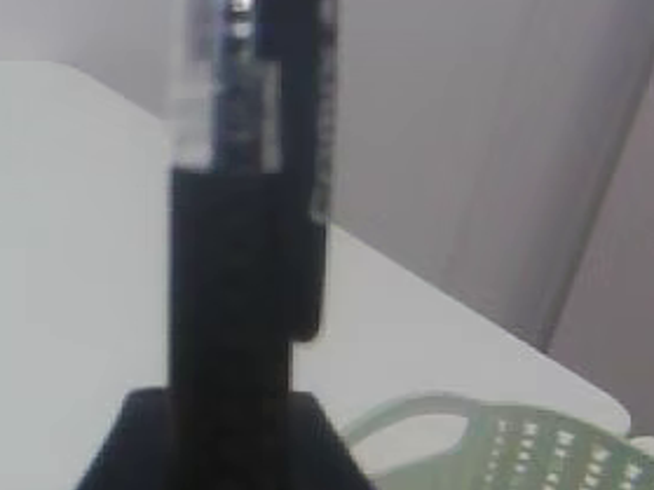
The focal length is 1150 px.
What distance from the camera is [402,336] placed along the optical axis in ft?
2.144

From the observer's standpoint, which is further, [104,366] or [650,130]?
[650,130]

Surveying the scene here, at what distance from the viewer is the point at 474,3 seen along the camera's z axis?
1297 mm

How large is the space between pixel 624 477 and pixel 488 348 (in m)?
0.255

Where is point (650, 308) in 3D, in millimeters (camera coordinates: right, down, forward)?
(431, 83, 1625)

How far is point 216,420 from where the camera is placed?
97mm

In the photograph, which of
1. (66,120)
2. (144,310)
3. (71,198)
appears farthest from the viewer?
(66,120)

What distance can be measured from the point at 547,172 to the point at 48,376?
1.142 meters

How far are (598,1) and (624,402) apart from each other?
56.0 centimetres

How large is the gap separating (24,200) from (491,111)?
0.833 meters

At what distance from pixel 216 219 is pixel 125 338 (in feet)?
1.598

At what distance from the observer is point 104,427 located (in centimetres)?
49.3

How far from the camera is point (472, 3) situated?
1.294m

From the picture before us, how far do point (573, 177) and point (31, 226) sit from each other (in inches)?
43.02

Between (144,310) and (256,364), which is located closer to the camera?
(256,364)

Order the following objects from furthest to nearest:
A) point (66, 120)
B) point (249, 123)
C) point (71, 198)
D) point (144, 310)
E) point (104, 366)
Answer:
point (66, 120) > point (71, 198) > point (144, 310) > point (104, 366) > point (249, 123)

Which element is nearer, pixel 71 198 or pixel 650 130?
pixel 71 198

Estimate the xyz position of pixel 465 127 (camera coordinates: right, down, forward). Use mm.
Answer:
(163, -140, 1393)

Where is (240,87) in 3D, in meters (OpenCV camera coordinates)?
(-0.007, -0.012, 0.089)

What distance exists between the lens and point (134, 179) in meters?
0.764

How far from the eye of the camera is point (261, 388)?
0.318 ft

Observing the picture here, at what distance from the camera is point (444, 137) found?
1.370 m

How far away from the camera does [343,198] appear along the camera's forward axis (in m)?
1.290
